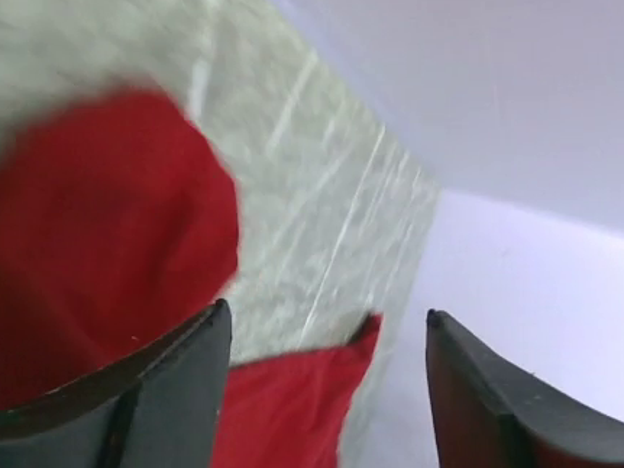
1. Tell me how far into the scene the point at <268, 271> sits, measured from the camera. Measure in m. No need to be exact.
0.32
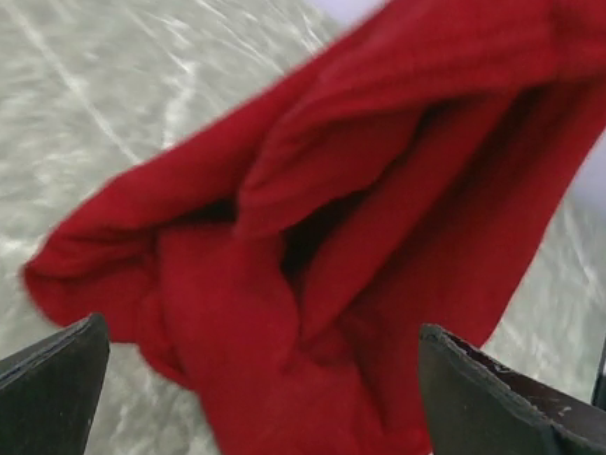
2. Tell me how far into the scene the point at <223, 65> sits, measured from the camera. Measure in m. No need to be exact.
0.59
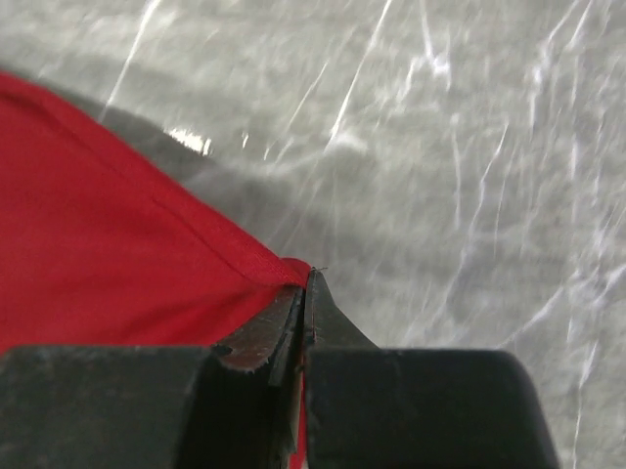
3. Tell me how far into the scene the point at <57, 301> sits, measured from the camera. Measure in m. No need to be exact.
0.22
